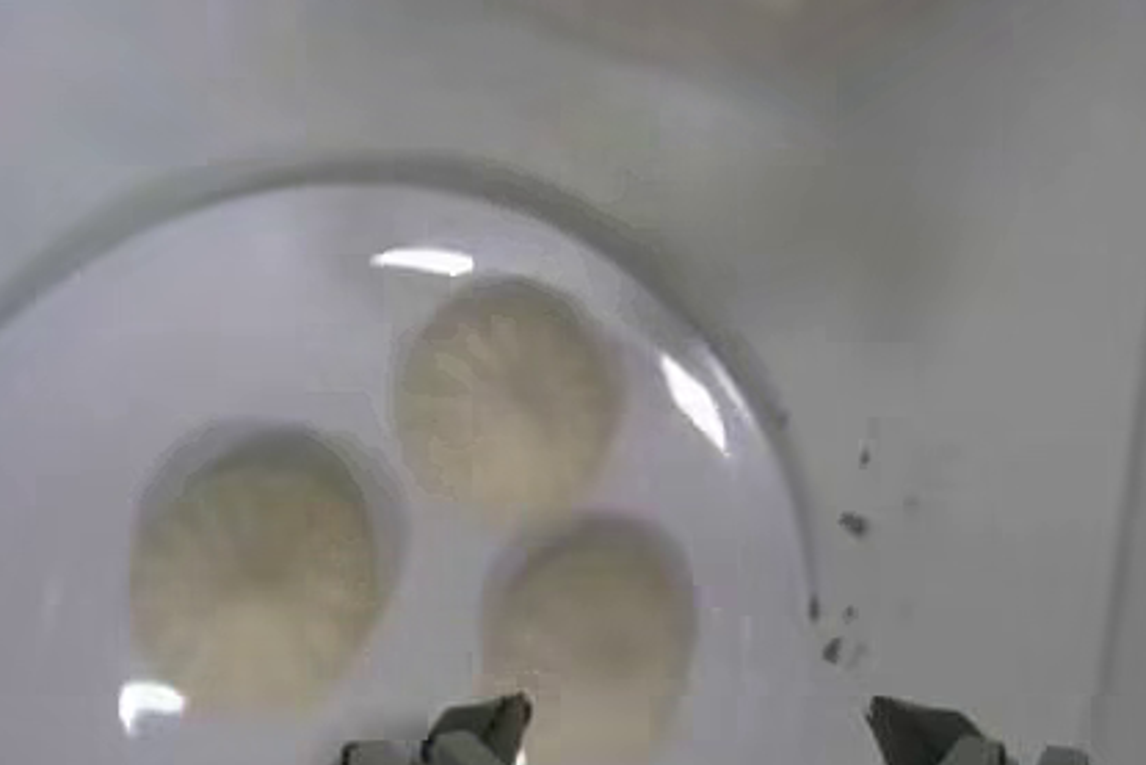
### What's the grasp width for the baozi (inches)? Round it. Just the number.
3

### From the camera, how far is the plate (inches)? Round it. Just the number.
11

### How far back from the lens is the baozi (inches)? Round it. Just the number.
13

